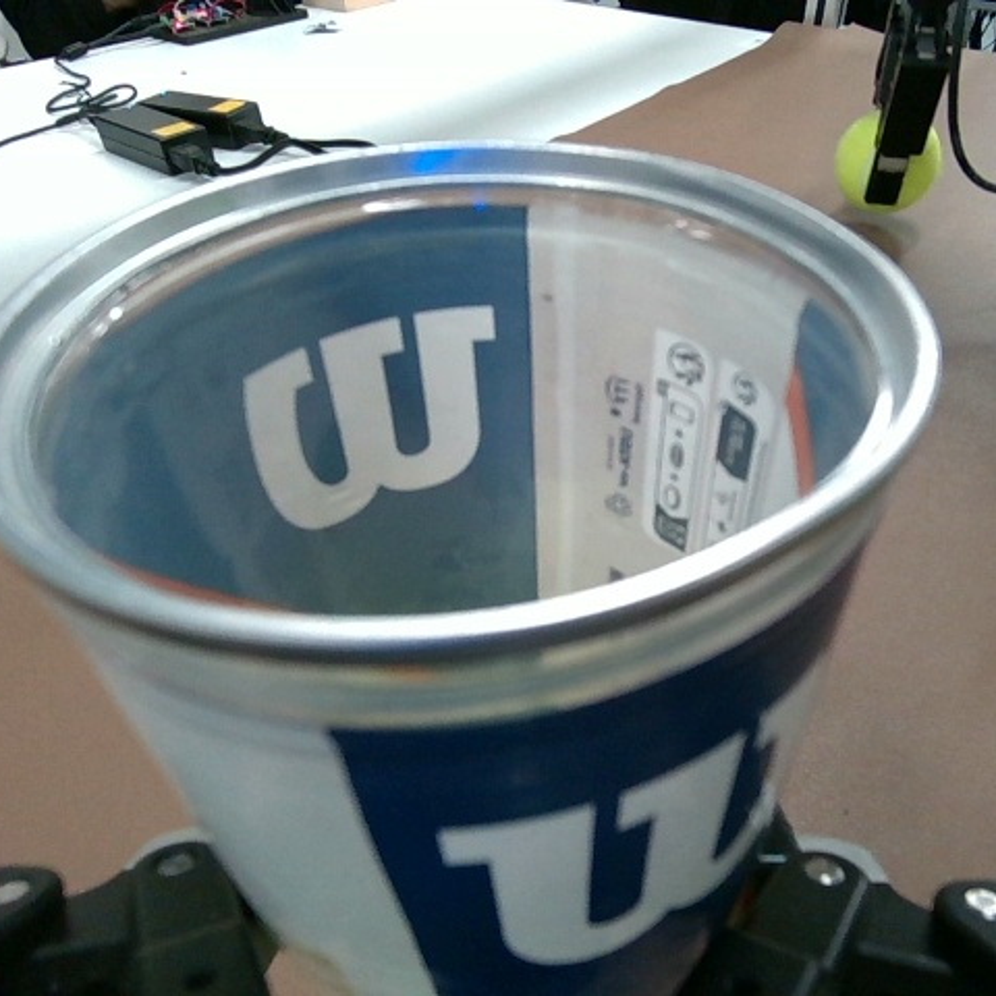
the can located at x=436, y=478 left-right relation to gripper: left
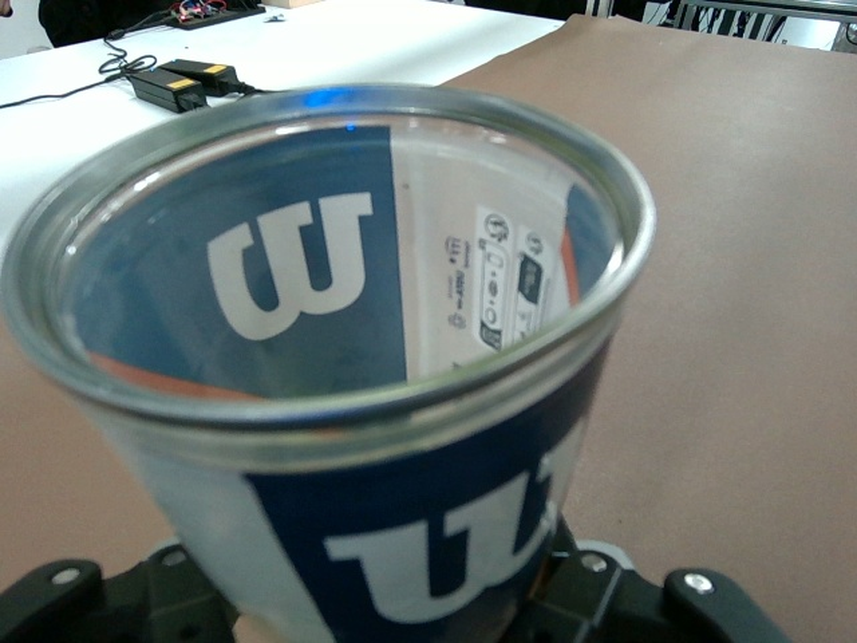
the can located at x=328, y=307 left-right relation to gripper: left
